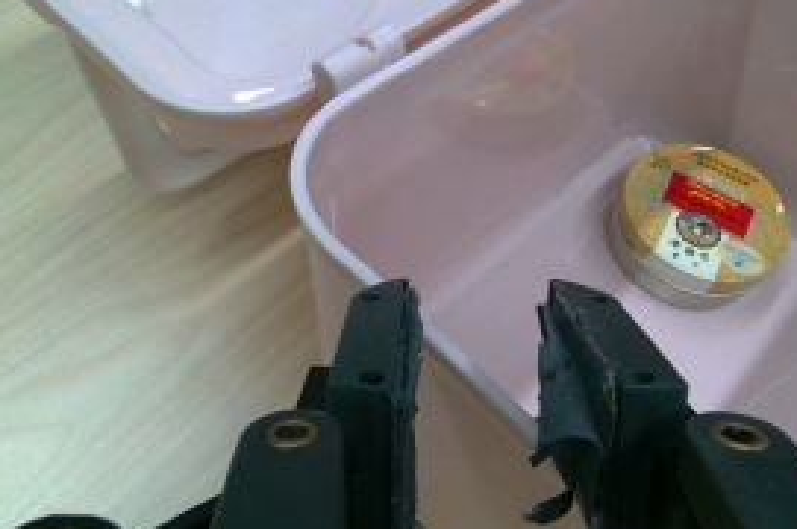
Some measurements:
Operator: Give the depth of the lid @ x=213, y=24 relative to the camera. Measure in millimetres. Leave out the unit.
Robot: 183
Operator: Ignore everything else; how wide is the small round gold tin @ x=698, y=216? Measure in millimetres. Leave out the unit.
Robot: 67
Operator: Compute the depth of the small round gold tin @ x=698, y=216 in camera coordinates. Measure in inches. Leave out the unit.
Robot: 10.1
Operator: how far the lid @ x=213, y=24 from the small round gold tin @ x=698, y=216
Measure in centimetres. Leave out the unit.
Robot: 19.2
